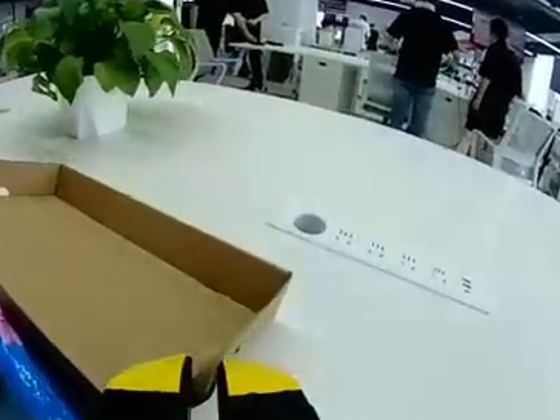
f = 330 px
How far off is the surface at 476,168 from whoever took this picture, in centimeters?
Approx. 72.3 centimeters
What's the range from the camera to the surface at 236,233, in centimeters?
Approx. 35.8 centimeters
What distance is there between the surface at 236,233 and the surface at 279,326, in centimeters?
Approx. 13.2 centimeters
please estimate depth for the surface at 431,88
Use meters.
Approx. 2.273 meters
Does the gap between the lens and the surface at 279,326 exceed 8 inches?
Yes
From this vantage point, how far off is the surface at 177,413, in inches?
Approx. 2.7 inches
